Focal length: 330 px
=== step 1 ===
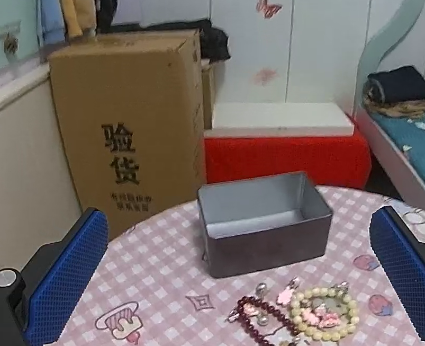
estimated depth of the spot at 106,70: 88.3 cm
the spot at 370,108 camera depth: 144.6 cm
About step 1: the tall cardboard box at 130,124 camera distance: 98.1 cm
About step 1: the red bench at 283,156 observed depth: 143.3 cm
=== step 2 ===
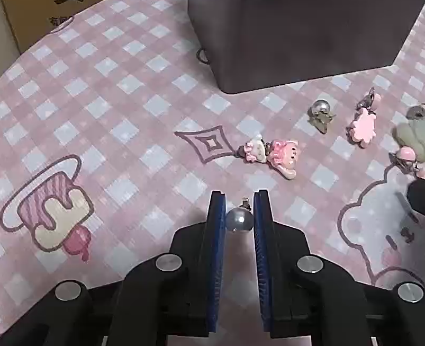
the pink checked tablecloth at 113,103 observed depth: 18.2 cm
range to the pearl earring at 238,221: 13.2 cm
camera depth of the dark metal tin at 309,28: 15.9 cm
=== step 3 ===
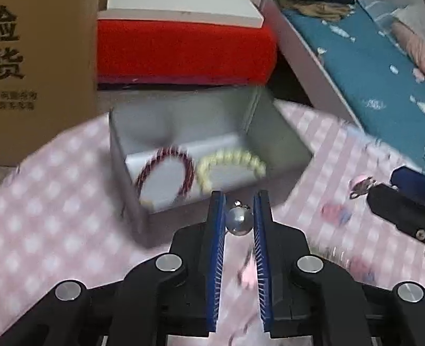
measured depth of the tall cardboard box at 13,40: 68.1 cm
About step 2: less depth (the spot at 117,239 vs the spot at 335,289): the spot at 335,289
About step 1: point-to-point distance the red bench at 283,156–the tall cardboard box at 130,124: 73.2 cm
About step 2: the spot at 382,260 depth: 14.5 cm
